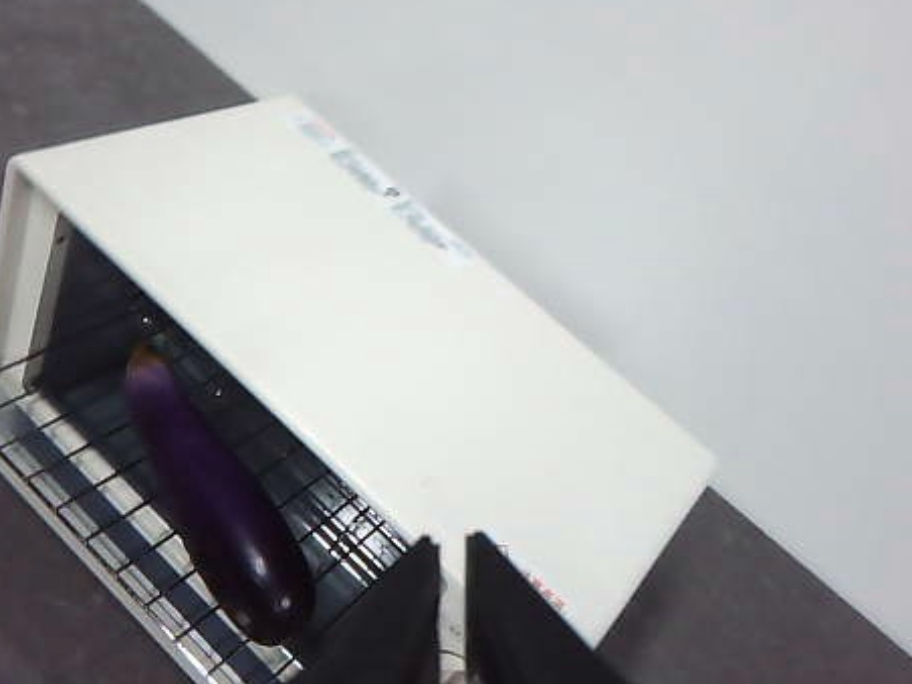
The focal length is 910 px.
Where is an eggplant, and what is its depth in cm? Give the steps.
Pixel: (214, 491)
Edge pixels: (129, 358), (296, 636)
Span in the image = sqrt((296 - 129)**2 + (636 - 358)**2) = 324 px
Real span ~ 17.7 cm
Depth = focal length * real span / span in the image = 910 * 17.7 / 324 = 49.7 cm
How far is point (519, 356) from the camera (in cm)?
51.5
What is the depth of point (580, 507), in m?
0.45
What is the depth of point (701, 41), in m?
0.70
